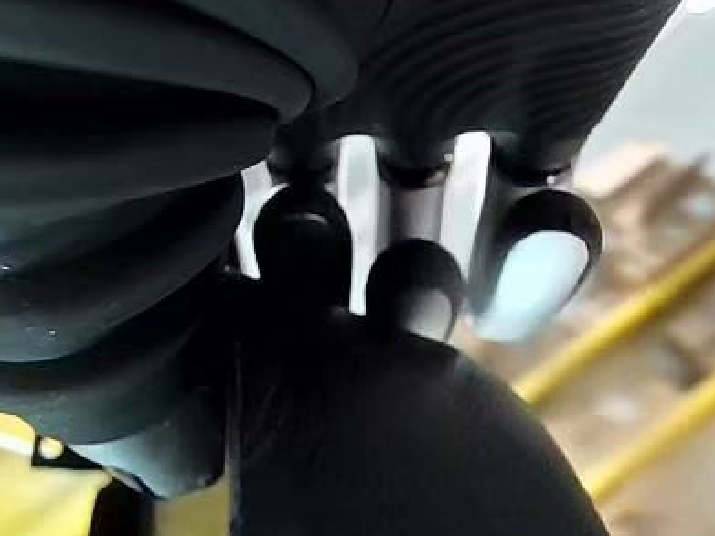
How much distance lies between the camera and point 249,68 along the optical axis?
0.06 m

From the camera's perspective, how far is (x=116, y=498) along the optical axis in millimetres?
144

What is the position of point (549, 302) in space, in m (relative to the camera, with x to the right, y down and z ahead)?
(0.041, 0.008, 0.121)

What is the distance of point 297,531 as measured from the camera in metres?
0.05

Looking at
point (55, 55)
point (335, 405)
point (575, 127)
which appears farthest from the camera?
point (575, 127)

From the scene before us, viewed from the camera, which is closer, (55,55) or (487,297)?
(55,55)

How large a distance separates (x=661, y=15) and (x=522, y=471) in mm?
63

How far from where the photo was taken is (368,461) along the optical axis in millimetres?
62

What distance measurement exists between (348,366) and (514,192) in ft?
0.18

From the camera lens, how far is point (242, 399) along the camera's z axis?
6.6cm

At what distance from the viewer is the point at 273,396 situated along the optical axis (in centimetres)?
6.7

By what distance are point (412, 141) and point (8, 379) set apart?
72mm

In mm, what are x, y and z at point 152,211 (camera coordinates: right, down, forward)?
(-22, -6, 60)

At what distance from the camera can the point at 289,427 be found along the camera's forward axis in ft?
0.21

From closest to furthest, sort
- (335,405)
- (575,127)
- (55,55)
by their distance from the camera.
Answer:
(55,55), (335,405), (575,127)

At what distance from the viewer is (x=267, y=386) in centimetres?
6.8

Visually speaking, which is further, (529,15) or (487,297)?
(487,297)

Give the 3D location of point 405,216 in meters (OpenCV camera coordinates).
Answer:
(0.010, -0.010, 0.121)

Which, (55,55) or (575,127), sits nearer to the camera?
(55,55)

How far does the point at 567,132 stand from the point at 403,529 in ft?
0.24

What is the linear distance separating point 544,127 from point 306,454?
68mm

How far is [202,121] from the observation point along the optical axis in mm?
55

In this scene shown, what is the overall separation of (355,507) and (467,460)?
0.055 feet
